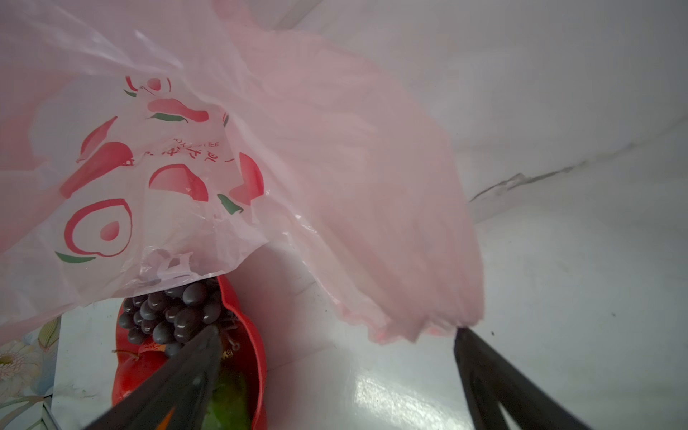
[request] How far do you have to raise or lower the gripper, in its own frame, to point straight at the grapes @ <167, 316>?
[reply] down 8.6 centimeters
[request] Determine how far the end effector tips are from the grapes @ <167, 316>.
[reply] 19.1 centimeters
